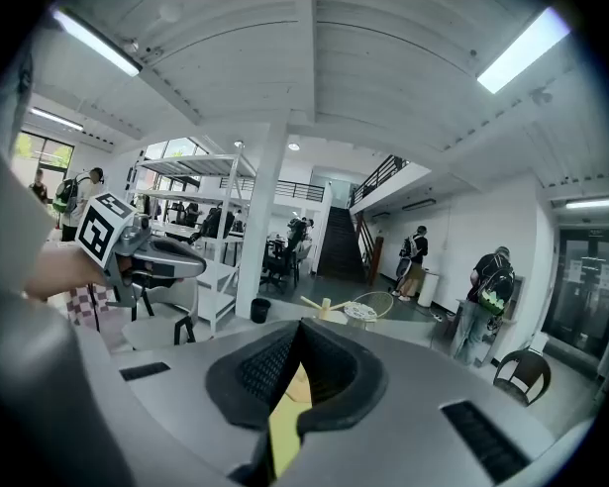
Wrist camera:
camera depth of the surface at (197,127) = 69.4in
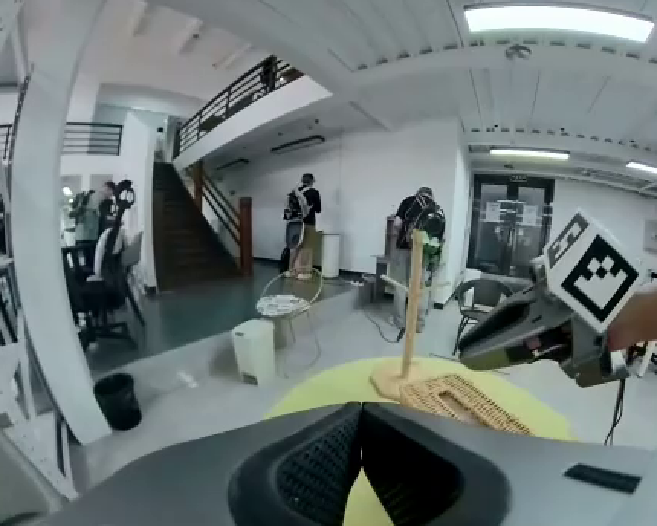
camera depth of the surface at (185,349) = 56.7in
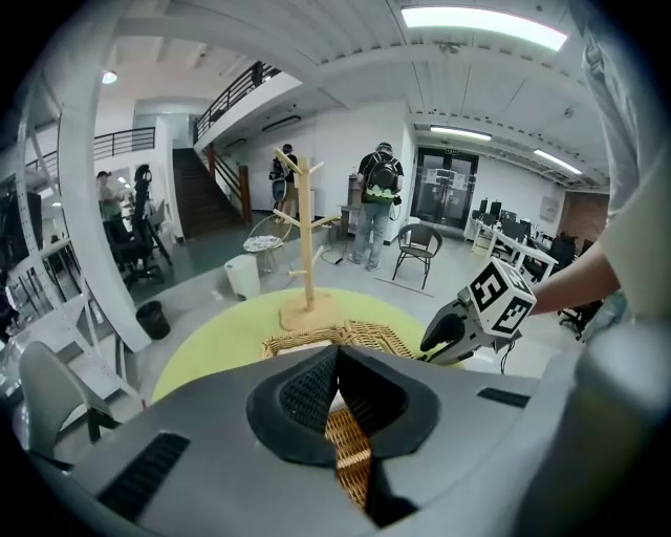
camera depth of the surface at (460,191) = 149.0in
